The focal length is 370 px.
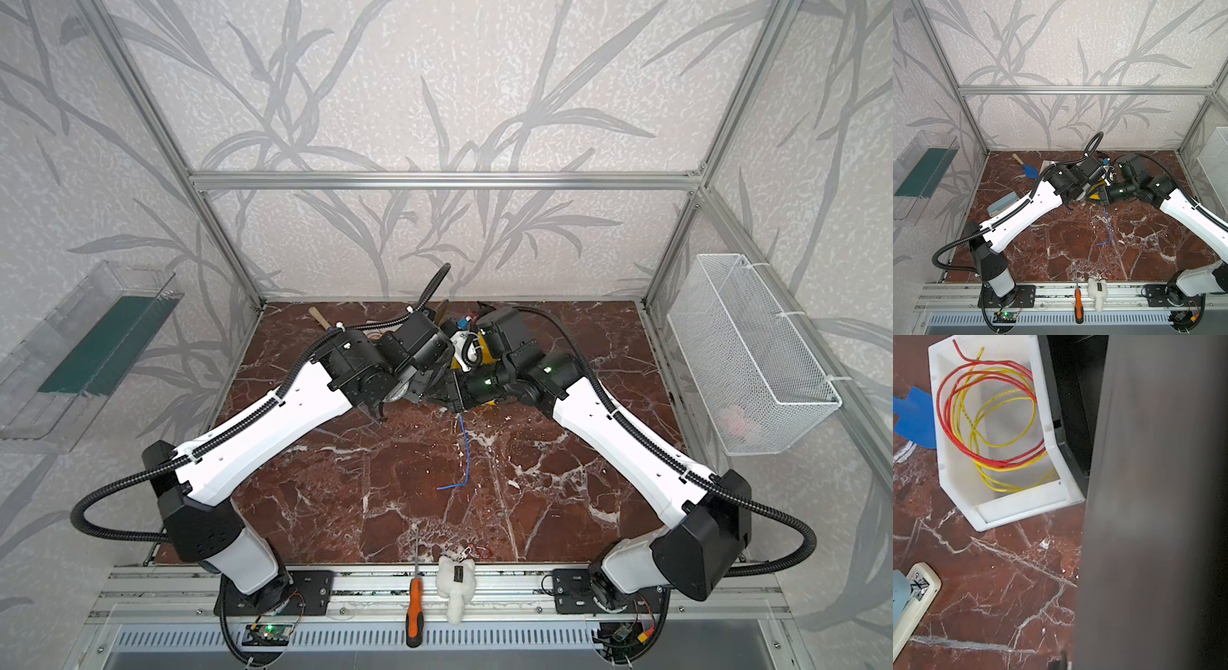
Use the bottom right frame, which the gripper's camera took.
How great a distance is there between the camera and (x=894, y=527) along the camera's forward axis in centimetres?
48.0

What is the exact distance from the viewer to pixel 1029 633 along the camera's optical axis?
1.303ft

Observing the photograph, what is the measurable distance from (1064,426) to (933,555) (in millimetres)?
235

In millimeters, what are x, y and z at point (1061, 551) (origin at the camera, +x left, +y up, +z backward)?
(-3, -45, -390)

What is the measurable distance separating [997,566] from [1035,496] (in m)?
0.099

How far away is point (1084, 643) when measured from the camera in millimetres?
73

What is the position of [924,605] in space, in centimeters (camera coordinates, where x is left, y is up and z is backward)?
(15.0, -10.4, -43.9)

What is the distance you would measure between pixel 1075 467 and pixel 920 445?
24.2 cm

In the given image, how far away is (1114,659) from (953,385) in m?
0.356

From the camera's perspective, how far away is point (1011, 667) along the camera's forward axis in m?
0.401

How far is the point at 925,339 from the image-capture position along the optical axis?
0.495 metres

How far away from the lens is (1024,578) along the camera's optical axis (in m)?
0.405

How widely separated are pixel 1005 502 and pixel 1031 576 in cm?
8.0

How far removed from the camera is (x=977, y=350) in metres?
0.378

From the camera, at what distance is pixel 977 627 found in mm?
421

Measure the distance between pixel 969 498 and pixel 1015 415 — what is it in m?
0.105

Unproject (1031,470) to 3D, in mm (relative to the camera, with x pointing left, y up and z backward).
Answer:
(30, 33, -402)

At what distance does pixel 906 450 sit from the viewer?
48.7 cm
